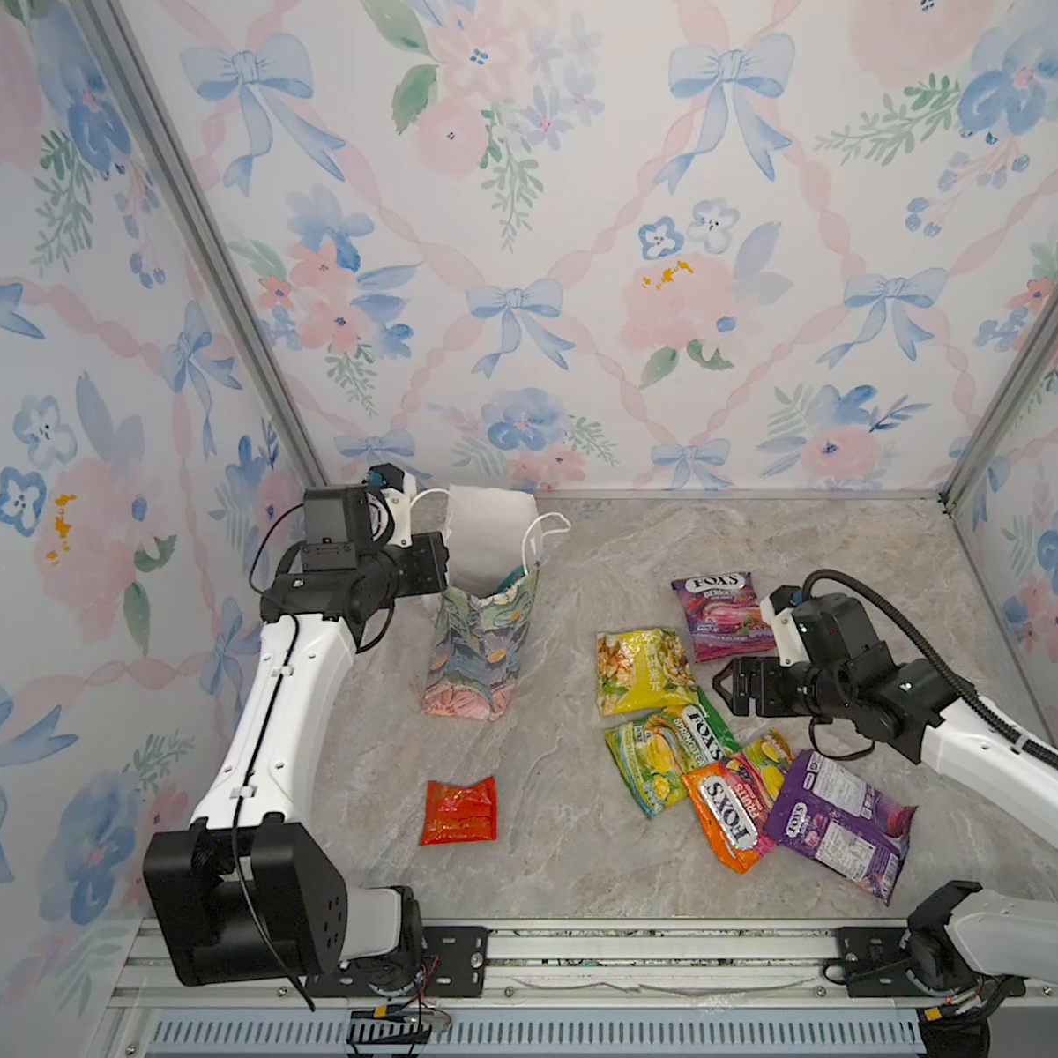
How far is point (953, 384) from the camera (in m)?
1.086
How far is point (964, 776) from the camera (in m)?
0.538
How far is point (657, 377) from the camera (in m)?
1.084
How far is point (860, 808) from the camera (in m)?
0.831
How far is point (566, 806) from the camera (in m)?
0.871
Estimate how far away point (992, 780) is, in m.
0.516
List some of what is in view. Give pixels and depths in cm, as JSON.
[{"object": "purple candy bag back side", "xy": [823, 813], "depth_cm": 82.8}, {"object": "orange Fox's candy bag", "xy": [735, 815], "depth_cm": 83.9}, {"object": "yellow candy bag", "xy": [639, 669], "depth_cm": 96.9}, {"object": "green lemon candy bag", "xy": [654, 756], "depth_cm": 88.2}, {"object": "small red snack packet", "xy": [453, 815], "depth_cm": 84.4}]
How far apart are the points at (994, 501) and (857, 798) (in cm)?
64.7
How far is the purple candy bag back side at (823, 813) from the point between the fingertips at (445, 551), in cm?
57.7
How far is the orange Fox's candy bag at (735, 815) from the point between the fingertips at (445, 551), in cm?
49.7
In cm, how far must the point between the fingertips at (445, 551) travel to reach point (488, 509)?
10.2
